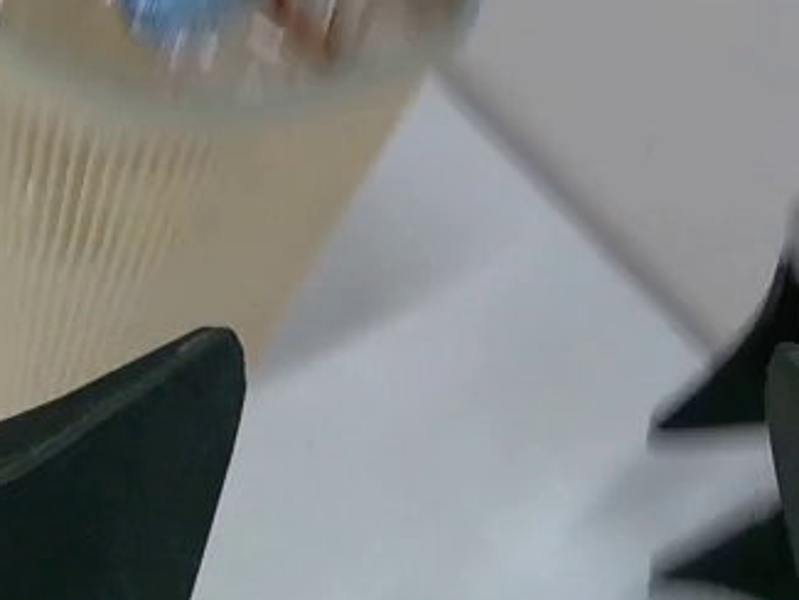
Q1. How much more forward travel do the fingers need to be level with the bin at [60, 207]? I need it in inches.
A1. 5.9 in

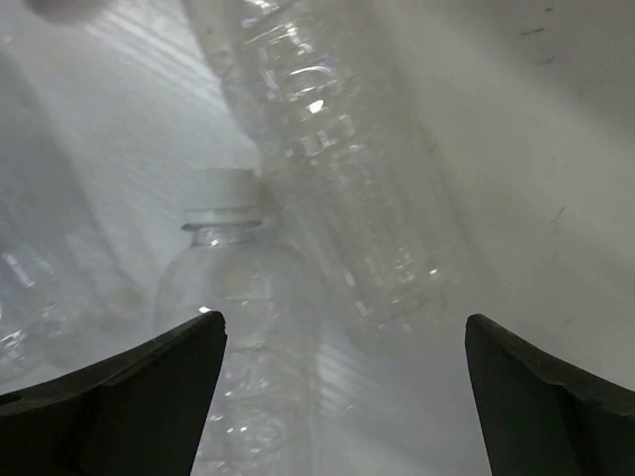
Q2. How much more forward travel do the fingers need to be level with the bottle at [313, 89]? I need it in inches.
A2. 4.2 in

